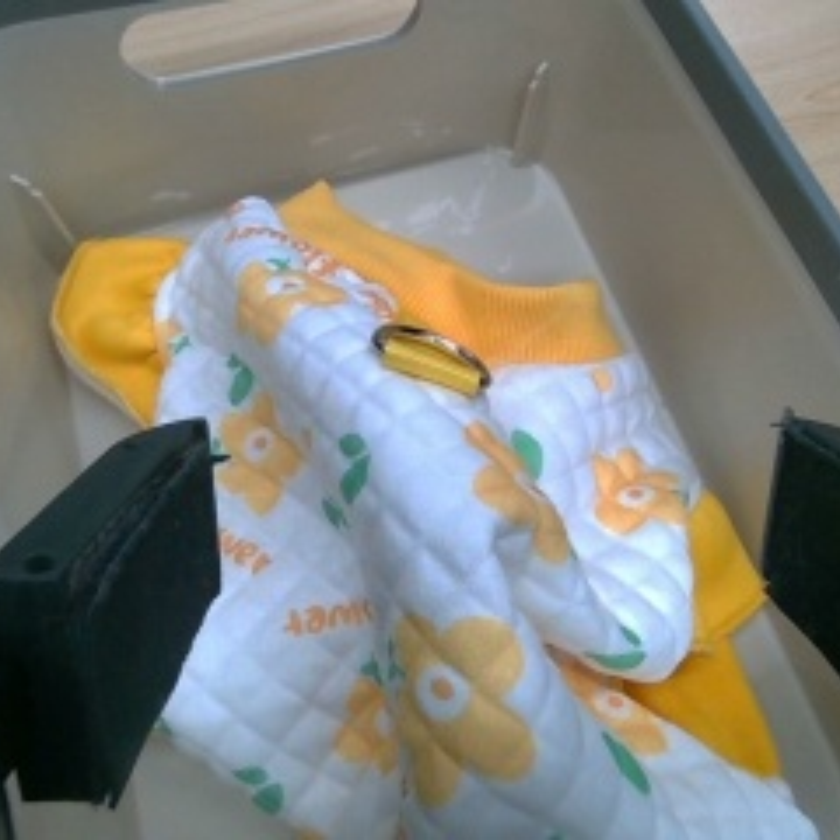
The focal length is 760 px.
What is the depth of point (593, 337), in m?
0.200
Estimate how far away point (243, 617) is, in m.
0.173
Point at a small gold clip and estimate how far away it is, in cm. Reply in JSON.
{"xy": [432, 362], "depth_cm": 14.8}
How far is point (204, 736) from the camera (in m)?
0.165
